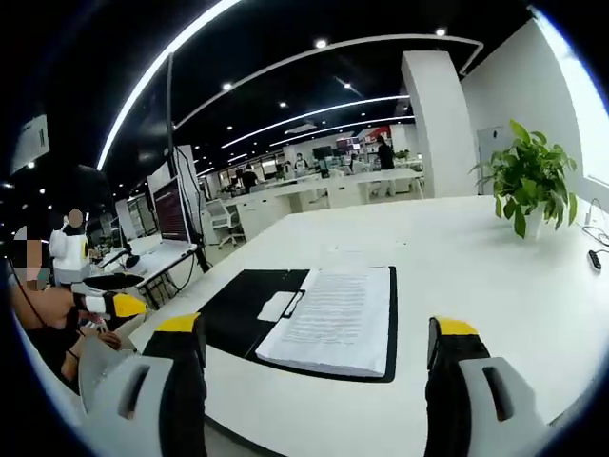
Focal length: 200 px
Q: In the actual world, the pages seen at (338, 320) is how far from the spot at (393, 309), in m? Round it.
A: 0.1 m
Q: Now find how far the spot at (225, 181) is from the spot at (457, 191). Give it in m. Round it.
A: I get 5.8 m.
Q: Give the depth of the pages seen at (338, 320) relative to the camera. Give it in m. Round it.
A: It's 0.3 m away.
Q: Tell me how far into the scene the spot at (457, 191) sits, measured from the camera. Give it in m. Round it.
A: The depth is 2.2 m.
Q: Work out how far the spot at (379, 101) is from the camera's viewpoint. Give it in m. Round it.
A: Around 4.5 m.
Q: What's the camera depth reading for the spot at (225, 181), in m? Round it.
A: The depth is 5.5 m.
